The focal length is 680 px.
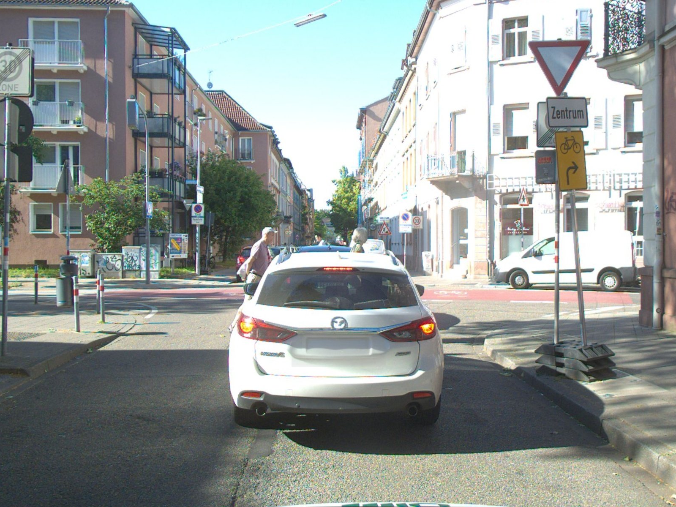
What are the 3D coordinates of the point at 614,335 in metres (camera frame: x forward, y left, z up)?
(9.94, -4.08, -1.15)

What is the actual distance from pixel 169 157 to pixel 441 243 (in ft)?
62.1

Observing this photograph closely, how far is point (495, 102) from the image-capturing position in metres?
28.8

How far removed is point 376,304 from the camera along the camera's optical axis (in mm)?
5200

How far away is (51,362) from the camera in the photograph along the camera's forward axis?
884cm

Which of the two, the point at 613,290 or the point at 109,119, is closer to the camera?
the point at 613,290

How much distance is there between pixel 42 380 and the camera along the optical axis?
8259 millimetres

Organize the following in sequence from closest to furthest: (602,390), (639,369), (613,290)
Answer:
(602,390) → (639,369) → (613,290)

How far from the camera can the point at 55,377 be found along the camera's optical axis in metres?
8.40

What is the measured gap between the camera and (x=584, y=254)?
22556mm

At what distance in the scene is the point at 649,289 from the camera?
10770mm

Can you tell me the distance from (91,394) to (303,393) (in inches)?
130

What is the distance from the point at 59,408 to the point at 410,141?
128 ft

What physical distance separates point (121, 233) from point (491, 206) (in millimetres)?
16597

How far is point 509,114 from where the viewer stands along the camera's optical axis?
28729 millimetres

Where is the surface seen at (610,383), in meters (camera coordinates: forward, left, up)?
(6.99, -2.82, -1.28)

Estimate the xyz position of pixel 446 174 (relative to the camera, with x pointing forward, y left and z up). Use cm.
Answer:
(3045, -489, 336)

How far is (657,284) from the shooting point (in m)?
10.3

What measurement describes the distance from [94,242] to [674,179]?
2838 cm

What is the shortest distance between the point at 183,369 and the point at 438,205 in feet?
84.7

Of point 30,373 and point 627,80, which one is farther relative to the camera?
point 627,80

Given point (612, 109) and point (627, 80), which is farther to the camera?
point (612, 109)

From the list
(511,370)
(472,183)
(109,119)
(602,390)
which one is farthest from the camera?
(109,119)
